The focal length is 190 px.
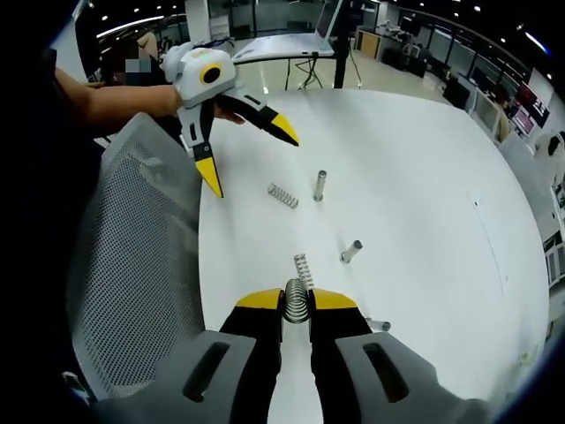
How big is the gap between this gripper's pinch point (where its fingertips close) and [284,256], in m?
0.124

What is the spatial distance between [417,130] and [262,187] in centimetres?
46.5

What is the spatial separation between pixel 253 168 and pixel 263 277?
195 mm

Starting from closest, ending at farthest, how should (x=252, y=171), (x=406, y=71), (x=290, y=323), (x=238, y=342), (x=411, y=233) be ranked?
1. (x=238, y=342)
2. (x=290, y=323)
3. (x=411, y=233)
4. (x=252, y=171)
5. (x=406, y=71)

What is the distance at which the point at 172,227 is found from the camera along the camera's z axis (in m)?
0.257

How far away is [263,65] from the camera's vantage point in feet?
8.536

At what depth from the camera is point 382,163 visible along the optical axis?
33.6cm

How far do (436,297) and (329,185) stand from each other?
0.263 meters

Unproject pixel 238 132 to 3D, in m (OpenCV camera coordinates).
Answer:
(-0.115, -0.174, 0.390)

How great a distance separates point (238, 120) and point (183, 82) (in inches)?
4.79

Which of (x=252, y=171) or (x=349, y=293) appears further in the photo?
(x=252, y=171)

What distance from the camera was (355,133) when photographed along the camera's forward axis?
38.4cm

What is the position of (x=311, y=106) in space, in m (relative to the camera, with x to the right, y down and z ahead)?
(0.058, -0.276, 0.446)

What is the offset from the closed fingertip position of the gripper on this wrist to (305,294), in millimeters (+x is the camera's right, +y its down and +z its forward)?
(7, -3, -6)

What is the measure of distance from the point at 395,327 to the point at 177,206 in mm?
387

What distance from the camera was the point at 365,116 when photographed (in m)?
0.428

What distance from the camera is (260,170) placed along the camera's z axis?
32.9 cm

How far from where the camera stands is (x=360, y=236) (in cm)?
26.1

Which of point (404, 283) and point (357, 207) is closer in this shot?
point (404, 283)

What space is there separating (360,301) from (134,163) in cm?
37.3

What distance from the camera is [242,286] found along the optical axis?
228 millimetres

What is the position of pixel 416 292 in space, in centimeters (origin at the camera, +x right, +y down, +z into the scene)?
(18.7, 12.3, 21.0)

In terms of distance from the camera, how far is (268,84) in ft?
6.848

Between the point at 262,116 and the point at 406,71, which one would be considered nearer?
the point at 262,116

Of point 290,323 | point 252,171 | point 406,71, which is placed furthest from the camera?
point 406,71

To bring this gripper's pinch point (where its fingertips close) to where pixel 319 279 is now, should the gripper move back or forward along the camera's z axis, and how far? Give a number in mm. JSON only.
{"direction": "forward", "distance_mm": 106}

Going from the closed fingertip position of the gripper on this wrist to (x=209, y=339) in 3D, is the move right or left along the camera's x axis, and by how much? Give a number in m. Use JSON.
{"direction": "left", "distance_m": 0.033}
